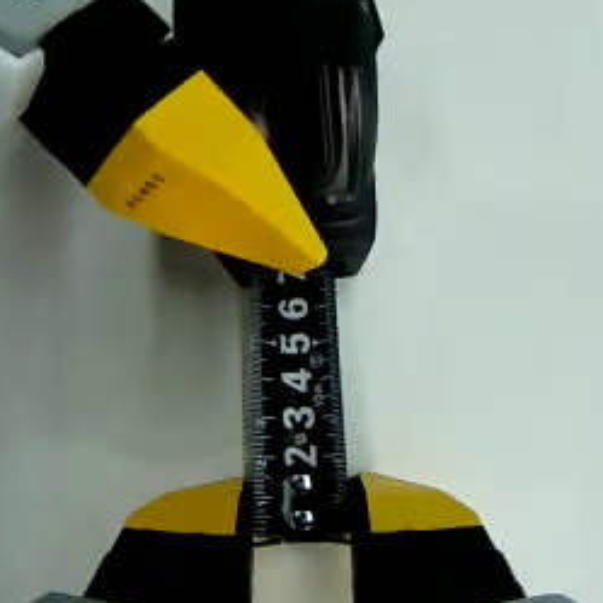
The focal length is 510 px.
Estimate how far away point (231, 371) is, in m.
0.140
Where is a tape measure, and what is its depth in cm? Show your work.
Position in the image: (296, 456)
Edge pixels: (248, 408), (342, 408)
Size in the image = 342 - 248 = 94 px
Physical size: about 2.3 cm
Depth = focal length * physical size / size in the image = 510 * 2.3 / 94 = 12.5 cm
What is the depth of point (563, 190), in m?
0.162
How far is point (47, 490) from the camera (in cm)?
12.5
